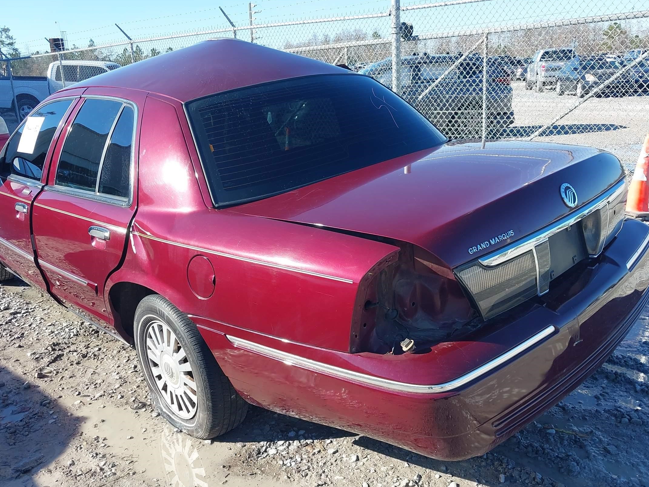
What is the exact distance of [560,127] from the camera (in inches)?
491

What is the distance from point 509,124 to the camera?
10.4m

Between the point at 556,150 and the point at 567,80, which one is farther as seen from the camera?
the point at 567,80

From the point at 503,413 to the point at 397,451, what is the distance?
0.78m

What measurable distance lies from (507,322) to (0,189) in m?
3.51

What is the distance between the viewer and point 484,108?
835 cm

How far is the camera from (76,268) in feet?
11.0

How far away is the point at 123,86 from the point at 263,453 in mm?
2001

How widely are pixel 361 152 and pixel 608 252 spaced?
123 centimetres

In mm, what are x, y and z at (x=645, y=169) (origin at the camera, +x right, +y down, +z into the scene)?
(3141, -721, 6086)

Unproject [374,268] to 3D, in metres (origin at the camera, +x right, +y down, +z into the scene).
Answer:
(0.16, 0.08, 2.02)

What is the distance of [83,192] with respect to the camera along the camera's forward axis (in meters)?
3.29

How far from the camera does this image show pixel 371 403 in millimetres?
2104

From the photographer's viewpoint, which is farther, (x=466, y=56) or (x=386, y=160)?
(x=466, y=56)

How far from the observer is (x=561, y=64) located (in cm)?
1118

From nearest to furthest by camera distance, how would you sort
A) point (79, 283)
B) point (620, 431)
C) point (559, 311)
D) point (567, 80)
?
point (559, 311)
point (620, 431)
point (79, 283)
point (567, 80)

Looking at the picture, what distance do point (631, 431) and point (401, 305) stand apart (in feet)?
4.67

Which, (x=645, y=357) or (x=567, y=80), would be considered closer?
(x=645, y=357)

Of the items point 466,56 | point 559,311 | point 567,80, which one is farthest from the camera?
point 567,80

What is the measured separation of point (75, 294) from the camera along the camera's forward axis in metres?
3.55

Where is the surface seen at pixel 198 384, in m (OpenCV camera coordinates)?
(-0.57, 0.64, 2.73)

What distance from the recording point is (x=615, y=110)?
14145mm

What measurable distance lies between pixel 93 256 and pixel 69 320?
164cm
